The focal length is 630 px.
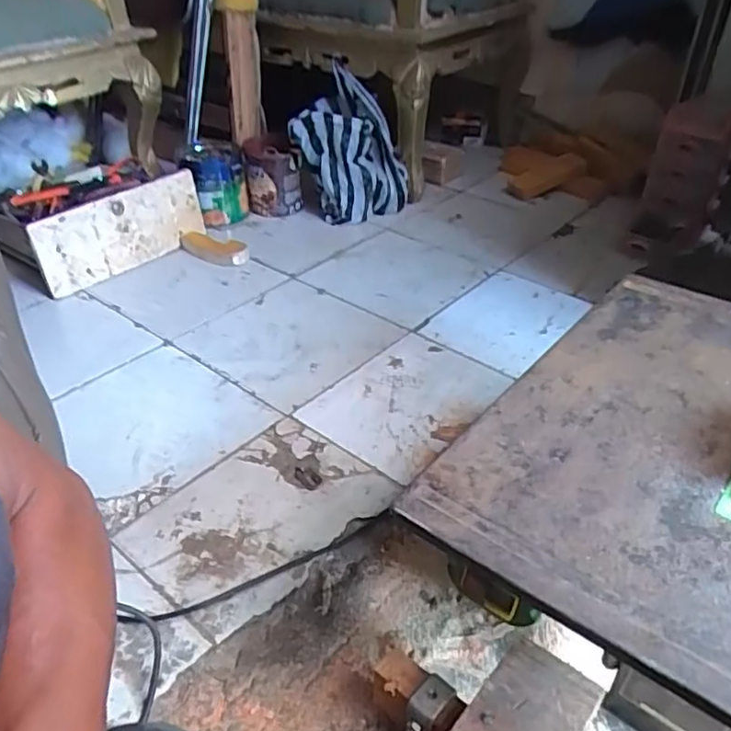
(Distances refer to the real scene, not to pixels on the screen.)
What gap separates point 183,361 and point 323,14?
78.2cm

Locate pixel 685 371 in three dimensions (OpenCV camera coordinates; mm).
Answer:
(319, 6, 627)

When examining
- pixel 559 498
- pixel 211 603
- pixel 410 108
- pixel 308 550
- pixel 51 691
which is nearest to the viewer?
pixel 51 691

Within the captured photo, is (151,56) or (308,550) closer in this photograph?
(308,550)

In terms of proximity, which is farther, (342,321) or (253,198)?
(253,198)

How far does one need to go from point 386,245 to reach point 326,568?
0.783 m

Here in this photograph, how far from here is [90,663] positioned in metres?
0.328

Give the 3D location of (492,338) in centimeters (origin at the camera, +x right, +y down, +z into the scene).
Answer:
(21.6, -4.5, 107.1)

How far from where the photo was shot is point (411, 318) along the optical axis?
1117 mm

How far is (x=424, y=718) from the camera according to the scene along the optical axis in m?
0.523

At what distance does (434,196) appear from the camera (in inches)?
62.40

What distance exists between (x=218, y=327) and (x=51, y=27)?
638mm

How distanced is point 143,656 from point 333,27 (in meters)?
1.227

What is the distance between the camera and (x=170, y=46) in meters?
1.362

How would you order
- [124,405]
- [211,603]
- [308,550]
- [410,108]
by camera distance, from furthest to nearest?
[410,108]
[124,405]
[308,550]
[211,603]

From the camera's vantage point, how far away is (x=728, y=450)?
1.771 ft

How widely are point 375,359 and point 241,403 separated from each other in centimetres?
22.4

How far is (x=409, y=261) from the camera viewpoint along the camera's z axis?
126.9 centimetres

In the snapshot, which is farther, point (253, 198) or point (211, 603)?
point (253, 198)

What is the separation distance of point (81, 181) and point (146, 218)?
0.211 m

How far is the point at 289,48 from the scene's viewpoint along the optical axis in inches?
53.07

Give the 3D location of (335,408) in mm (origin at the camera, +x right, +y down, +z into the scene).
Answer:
(-45, 64, 932)

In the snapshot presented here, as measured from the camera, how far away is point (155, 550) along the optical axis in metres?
0.738
